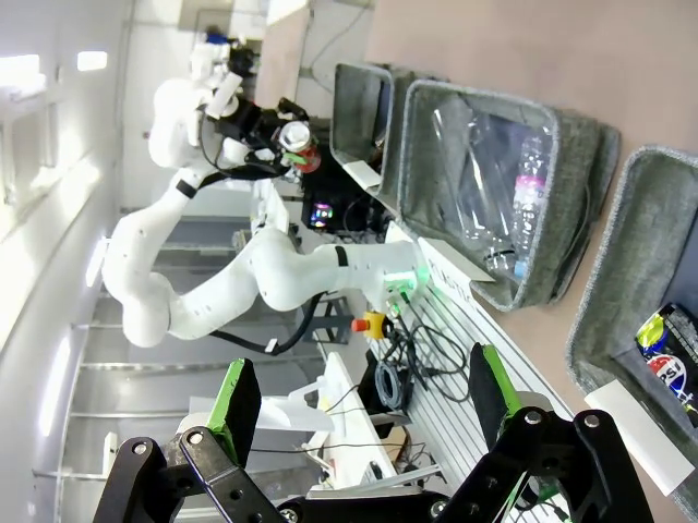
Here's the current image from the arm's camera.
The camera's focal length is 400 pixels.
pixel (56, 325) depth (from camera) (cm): 291
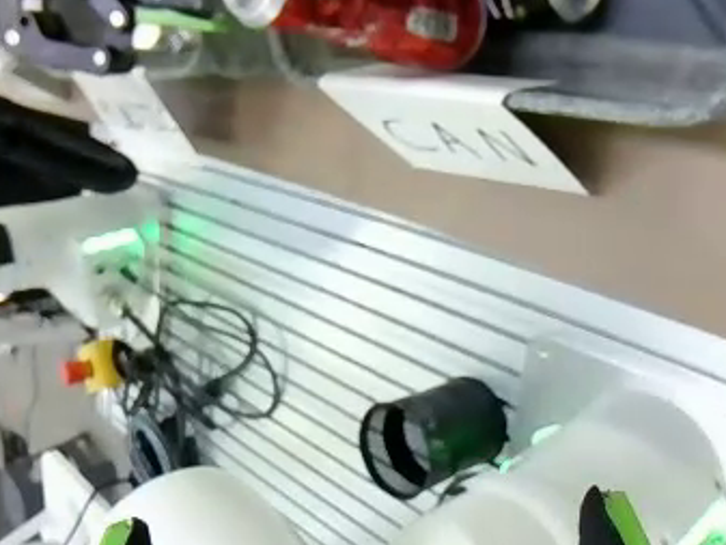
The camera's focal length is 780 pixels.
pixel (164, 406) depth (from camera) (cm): 109
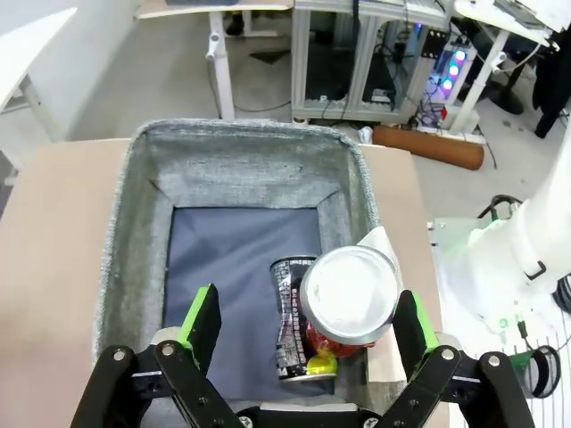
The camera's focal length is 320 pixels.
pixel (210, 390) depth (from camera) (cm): 8
